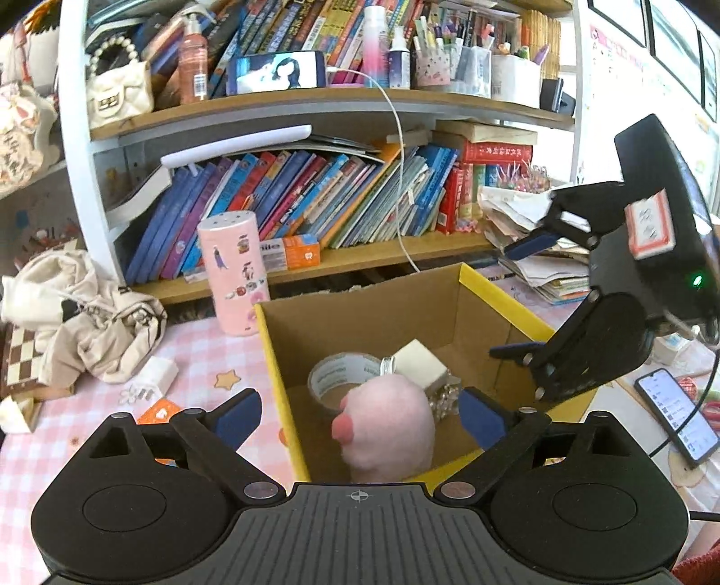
### Can you tell how far pixel [379, 39] is from the camera?
15.8 inches

### Can you tell how far pixel [392, 147] is from the camera?
22.5 inches

### Can you tell how far pixel [543, 305] is from the camera?
20.2 inches

### Can you tell how far pixel [159, 363] is from the camera?
14.5 inches

### Can you tell how far pixel [216, 275] is from the camera?
16.0 inches

### Can you tell how far pixel [600, 533] is from the camera?
1.5 inches

### What depth does the camera see pixel [529, 259] at?
20.2 inches

### Checking: how far is pixel [529, 259] from pixel [392, 147]?
12.5 inches

